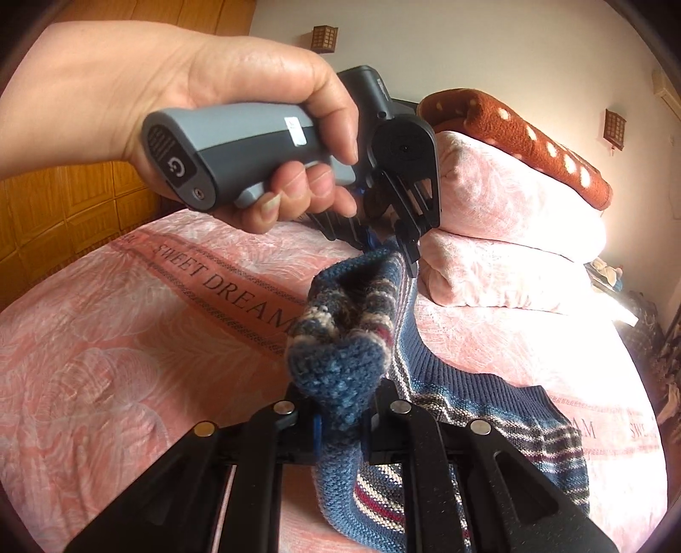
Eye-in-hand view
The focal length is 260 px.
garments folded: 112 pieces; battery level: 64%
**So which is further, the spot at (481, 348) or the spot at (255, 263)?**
The spot at (255, 263)

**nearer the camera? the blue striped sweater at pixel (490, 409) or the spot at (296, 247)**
The blue striped sweater at pixel (490, 409)

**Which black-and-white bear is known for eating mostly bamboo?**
The giant panda is known for eating mostly bamboo.

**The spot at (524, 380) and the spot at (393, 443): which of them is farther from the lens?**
The spot at (524, 380)

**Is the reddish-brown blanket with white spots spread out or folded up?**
Folded up

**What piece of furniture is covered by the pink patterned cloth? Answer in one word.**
Bed

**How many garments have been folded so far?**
So far, 112 pieces have been folded.

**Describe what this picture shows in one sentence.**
A hand holds a grey and black gripper tool over a blue striped knitted garment on a pink bed, with another black gripper in the foreground and folded bedding stacked behind.

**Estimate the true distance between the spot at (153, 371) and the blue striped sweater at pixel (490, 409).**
Approx. 45.2 cm

